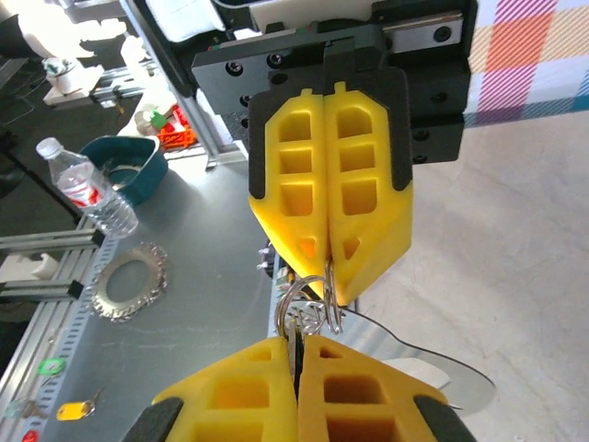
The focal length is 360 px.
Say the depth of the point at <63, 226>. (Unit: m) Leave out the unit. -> 2.083
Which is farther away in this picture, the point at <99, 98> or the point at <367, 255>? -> point at <99, 98>
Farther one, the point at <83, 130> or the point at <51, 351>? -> point at <83, 130>
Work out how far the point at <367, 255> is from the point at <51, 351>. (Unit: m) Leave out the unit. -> 0.704
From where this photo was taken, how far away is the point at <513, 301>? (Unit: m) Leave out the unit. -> 0.481
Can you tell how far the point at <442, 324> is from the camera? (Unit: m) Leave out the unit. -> 0.485
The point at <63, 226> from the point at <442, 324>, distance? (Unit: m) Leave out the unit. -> 2.207
